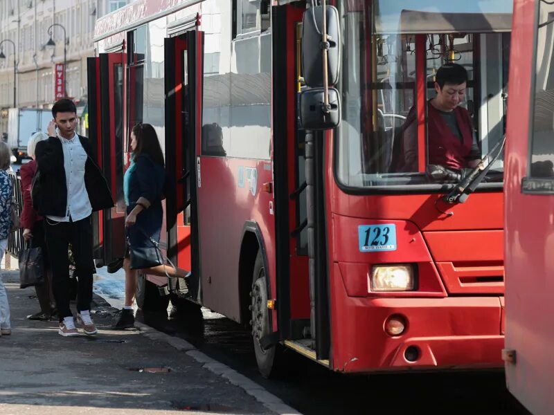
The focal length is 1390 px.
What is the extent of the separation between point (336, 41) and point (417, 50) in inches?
22.1

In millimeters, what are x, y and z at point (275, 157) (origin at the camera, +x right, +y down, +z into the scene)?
(-6, -307, 8516)

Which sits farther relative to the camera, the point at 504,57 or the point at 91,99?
the point at 91,99

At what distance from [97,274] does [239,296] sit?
10.1 m

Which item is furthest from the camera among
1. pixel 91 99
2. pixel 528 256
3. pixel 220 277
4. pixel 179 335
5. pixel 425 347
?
pixel 91 99

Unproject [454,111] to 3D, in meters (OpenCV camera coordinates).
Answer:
(0.96, -0.52, 7.54)

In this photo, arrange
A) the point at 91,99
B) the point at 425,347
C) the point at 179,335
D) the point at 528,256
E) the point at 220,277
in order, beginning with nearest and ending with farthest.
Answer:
the point at 528,256
the point at 425,347
the point at 220,277
the point at 179,335
the point at 91,99

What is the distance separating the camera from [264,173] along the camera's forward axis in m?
9.03

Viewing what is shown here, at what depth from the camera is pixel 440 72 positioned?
297 inches

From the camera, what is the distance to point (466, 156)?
7520mm

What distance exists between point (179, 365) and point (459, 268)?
311cm

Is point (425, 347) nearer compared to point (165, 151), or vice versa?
point (425, 347)

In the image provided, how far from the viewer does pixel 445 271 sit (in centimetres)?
746

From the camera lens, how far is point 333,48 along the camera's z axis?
720 centimetres

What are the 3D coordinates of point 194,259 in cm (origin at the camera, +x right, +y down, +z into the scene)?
(-66, 41, 1105)

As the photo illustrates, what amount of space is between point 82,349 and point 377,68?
4273 millimetres

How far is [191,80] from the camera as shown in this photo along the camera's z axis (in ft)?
36.0

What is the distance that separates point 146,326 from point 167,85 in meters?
2.24

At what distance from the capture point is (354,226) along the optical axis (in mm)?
7500

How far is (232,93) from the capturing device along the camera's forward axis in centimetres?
995

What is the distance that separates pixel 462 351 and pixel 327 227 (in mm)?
1011

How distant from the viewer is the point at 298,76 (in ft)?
27.9

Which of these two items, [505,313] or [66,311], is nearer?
[505,313]
